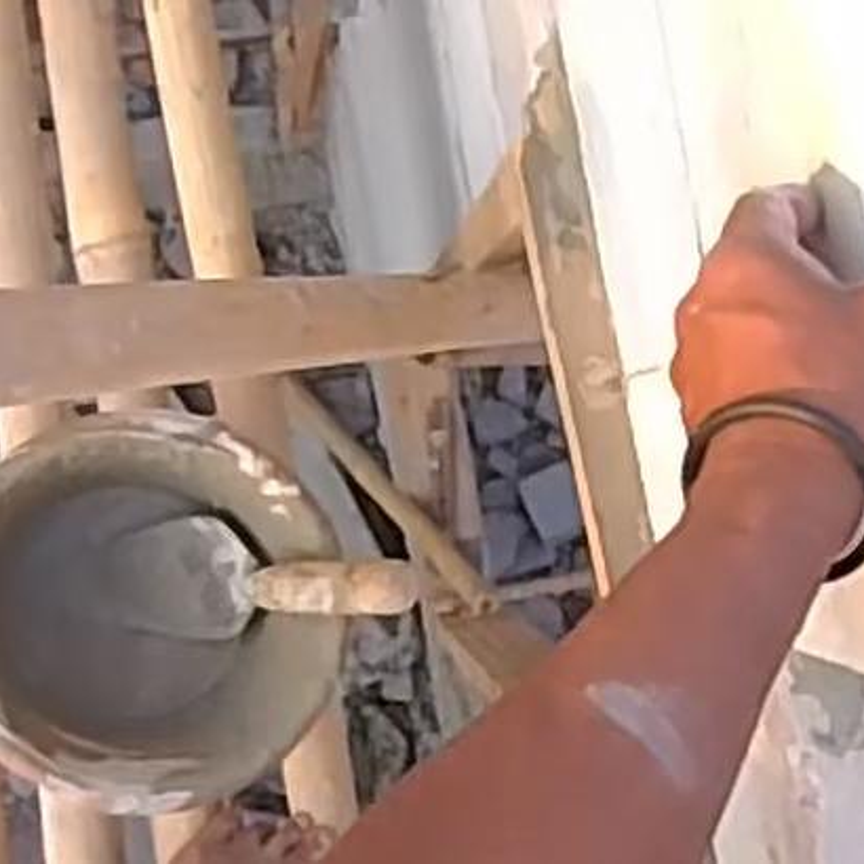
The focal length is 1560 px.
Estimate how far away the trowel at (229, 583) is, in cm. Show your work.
Edge pixels: (116, 577), (417, 577)
Physical span: about 20.7 cm
Apparent span = 417 - 116 = 301 px
Distance from the camera = focal length * physical span / apparent span = 1560 * 20.7 / 301 = 107.3 cm
